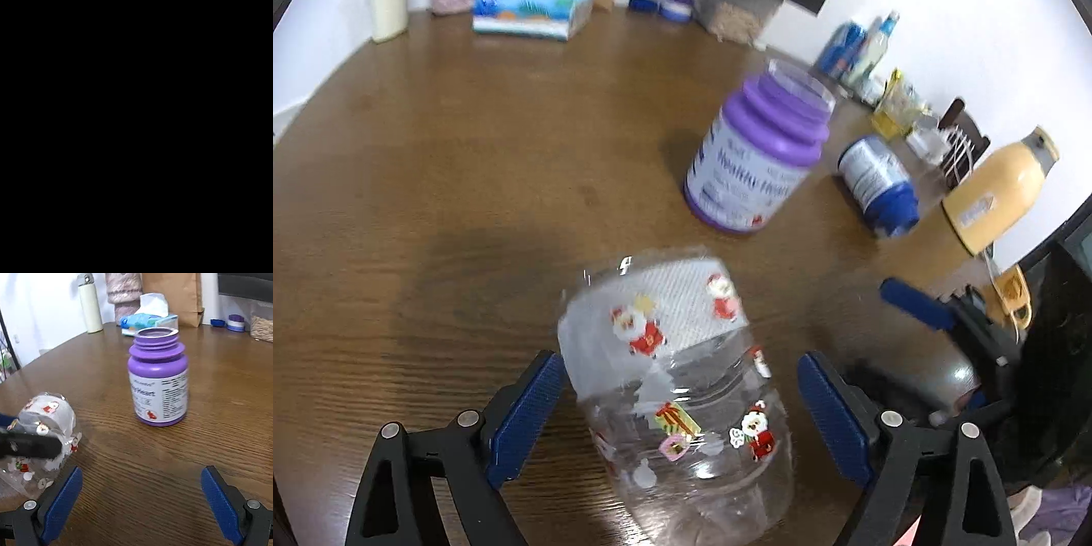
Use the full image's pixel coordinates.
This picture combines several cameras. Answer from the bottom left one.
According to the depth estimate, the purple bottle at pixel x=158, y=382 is 7 inches from the camera.
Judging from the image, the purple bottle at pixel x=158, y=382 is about 4 inches long.
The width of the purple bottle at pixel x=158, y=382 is 2 inches.
